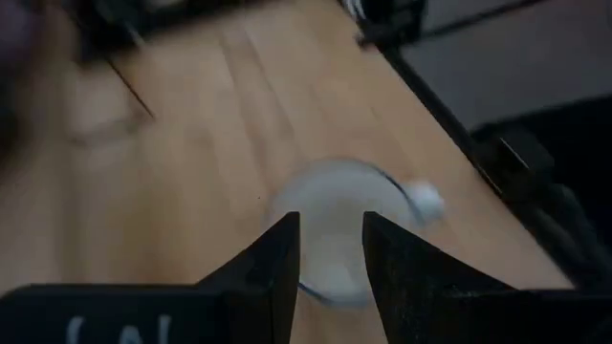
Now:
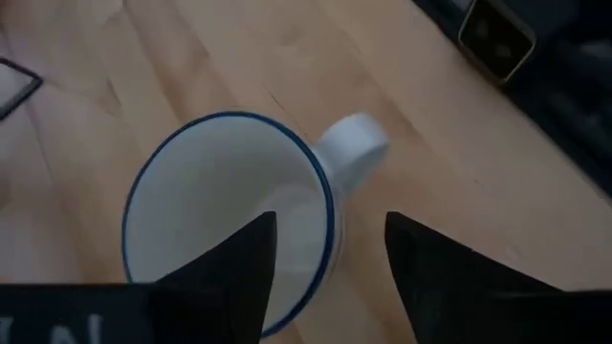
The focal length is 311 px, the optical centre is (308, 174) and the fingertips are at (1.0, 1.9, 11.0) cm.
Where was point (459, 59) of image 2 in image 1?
[476, 175]
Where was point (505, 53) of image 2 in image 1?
[507, 175]
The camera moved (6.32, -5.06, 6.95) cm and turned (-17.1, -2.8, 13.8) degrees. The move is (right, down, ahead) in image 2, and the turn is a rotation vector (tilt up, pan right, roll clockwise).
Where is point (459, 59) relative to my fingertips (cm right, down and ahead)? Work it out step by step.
In image 1: (476, 175)
Lens distortion: small
Without the rotation = (476, 175) rotated by (17.1, 2.8, -13.8) degrees = (491, 32)
Parallax in x = 491 − 459 = 32 px
Pixels from centre = 491 − 308 = 183 px
Depth = (focal length × move right − pixels from centre × move ahead) ÷ parallax = (311 × 6.32 − 183 × 6.95) ÷ 32 = (1965.52 − 1271.85) ÷ 32 = 693.67 ÷ 32 = 21.7 cm
Right of the camera ≈ 10.7 cm
Down from the camera ≈ -8.1 cm
From the fingertips = (right, down, depth) − fingertips = (10.7, -8.1, 21.7) − (1.0, 1.9, 11.0) = (9.7, -10.0, 10.7) cm
Between the fingers? no
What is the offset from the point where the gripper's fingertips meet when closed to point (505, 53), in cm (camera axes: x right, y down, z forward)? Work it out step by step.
In image 1: (507, 175)
Lens distortion: small
Without the rotation = (507, 175) rotated by (17.1, 2.8, -13.8) degrees = (526, 23)
Parallax in y = 23 − 53 = -30 px
Pixels from centre = 23 − 174 = -151 px
Depth = (focal length × move down − pixels from centre × move ahead) ÷ parallax = (311 × (-5.06) − (-151) × 6.95) ÷ (-30) = (-1573.66 − (-1049.45)) ÷ (-30) = -524.21 ÷ (-30) = 17.5 cm
Right of the camera ≈ 11.2 cm
Down from the camera ≈ -7.0 cm
From the fingertips = (right, down, depth) − fingertips = (11.2, -7.0, 17.5) − (1.0, 1.9, 11.0) = (10.2, -8.9, 6.5) cm
Between the fingers? no
